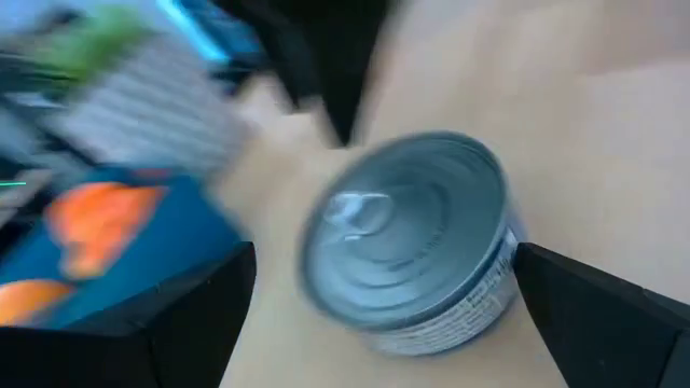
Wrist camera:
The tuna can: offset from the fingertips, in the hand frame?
Go 0.014 m to the right, 0.002 m up and 0.014 m forward.
